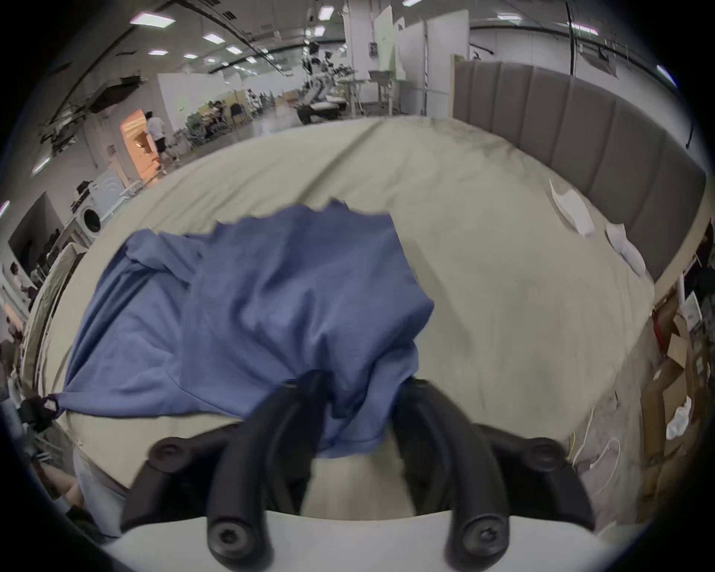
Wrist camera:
**How far away does the spot at pixel 366,472 sit from the point where this was shot?
Options: 2 centimetres | 10 centimetres | 1 centimetre | 5 centimetres**
10 centimetres

**How far does the camera sit from the spot at pixel 473,187?
Options: 46 centimetres | 73 centimetres | 30 centimetres**
30 centimetres

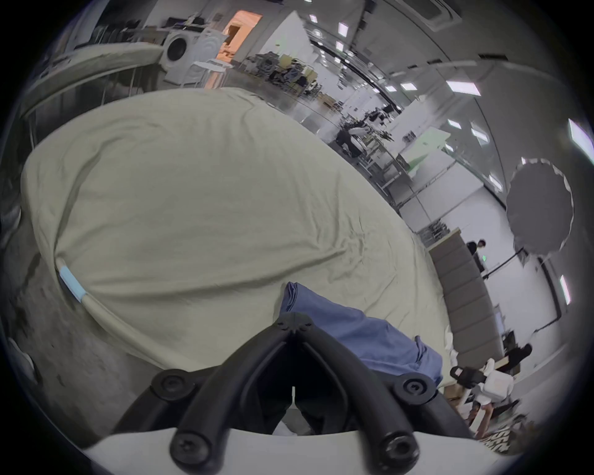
**How far away does the spot at pixel 449,279 sit from the point where this was shot?
Options: 155 centimetres | 237 centimetres | 361 centimetres | 102 centimetres**
102 centimetres

**How far does the camera sit from the spot at pixel 305,157?
Options: 61 centimetres | 284 centimetres | 170 centimetres | 102 centimetres**
61 centimetres

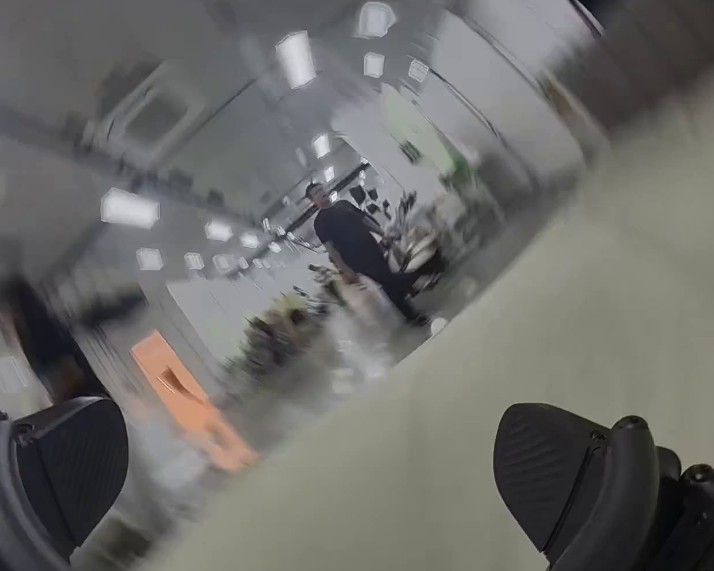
**How far away does the spot at pixel 493,488 sit from the point where this was shot?
Options: 36 centimetres | 51 centimetres**
36 centimetres

**How far does the camera sit from the spot at pixel 548,200?
Options: 302 centimetres | 457 centimetres**
302 centimetres

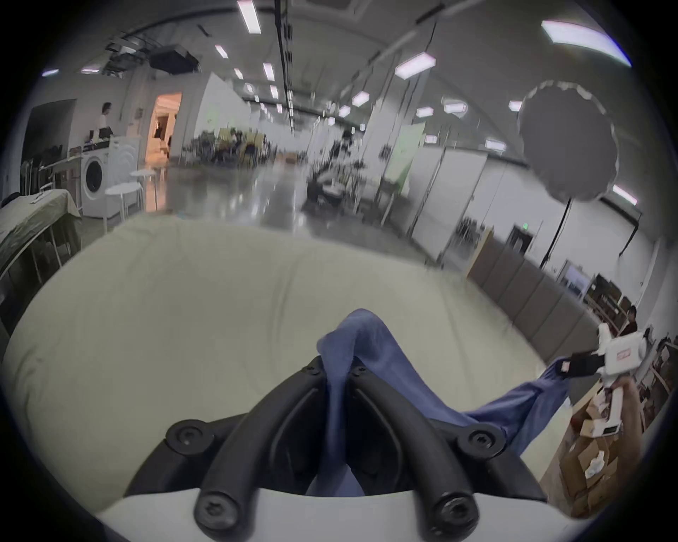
**How far away does the spot at pixel 287,224 sit from the point where this was shot?
Options: 240 centimetres | 128 centimetres | 449 centimetres | 68 centimetres**
240 centimetres

**How far does the camera sit from the spot at pixel 426,365?
Options: 84 centimetres | 45 centimetres**
45 centimetres

